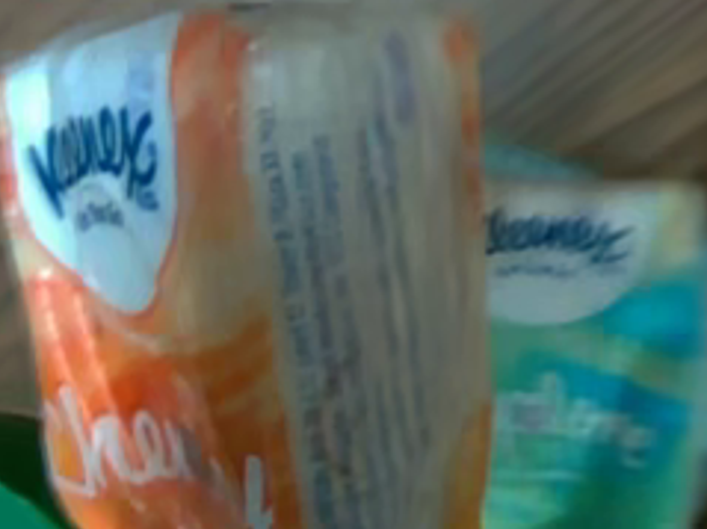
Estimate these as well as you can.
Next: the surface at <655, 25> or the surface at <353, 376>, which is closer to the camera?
The surface at <353, 376>
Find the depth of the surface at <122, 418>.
Around 101 mm
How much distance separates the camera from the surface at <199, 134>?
Around 84 mm
